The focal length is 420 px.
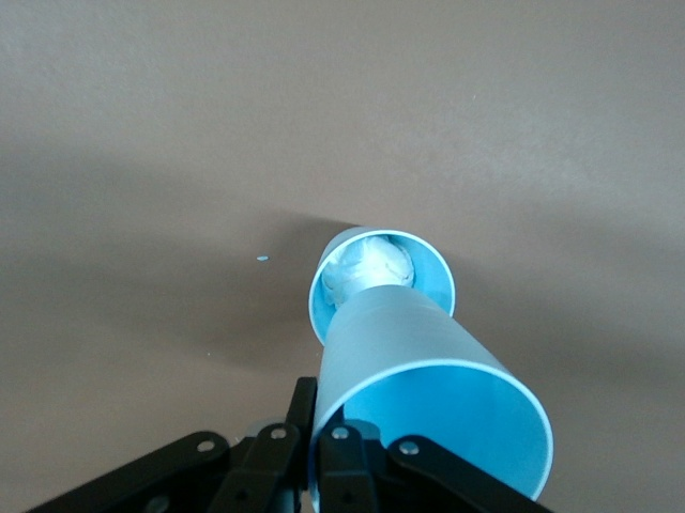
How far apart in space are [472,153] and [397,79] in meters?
0.070

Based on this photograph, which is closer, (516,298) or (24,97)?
(24,97)

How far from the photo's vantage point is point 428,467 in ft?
0.335

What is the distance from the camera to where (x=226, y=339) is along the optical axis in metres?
0.295

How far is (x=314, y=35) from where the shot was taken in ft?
0.839

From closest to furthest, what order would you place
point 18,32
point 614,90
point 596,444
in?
point 18,32, point 614,90, point 596,444

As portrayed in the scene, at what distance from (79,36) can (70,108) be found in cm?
4.2

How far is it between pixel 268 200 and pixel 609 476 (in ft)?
1.209

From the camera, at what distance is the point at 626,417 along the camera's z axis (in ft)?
1.126

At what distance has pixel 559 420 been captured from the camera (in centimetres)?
33.7

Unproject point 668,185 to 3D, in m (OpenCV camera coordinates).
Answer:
(0.236, -0.055, 0.300)

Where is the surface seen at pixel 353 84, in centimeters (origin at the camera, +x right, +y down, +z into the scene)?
(0.5, -11.3, 26.4)

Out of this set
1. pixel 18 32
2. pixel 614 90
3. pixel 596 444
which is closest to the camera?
pixel 18 32

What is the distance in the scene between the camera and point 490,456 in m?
0.147

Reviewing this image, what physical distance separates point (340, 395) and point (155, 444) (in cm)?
25.3

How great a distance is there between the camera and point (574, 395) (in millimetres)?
333

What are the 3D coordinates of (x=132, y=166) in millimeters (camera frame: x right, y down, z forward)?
(-136, -61, 263)

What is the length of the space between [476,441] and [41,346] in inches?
11.37

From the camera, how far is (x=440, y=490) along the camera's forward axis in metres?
0.096

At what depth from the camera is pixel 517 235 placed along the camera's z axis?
29.8 centimetres

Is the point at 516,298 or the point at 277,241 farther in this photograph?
the point at 516,298

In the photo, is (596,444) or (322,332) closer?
(322,332)

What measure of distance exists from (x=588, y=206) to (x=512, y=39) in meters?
0.129
